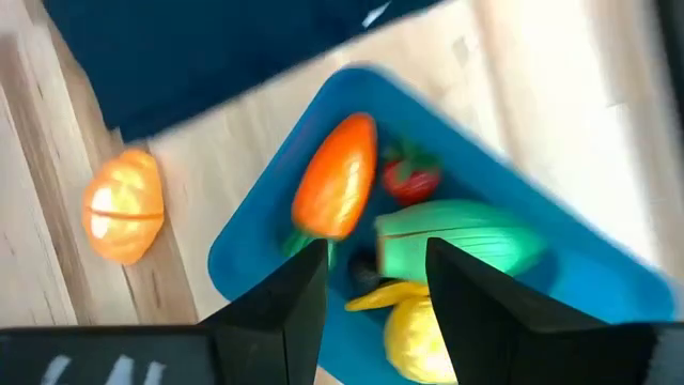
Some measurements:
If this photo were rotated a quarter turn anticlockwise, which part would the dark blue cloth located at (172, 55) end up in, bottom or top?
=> bottom
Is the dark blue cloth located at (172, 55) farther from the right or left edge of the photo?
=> right
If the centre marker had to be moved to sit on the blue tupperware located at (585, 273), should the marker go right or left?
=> right
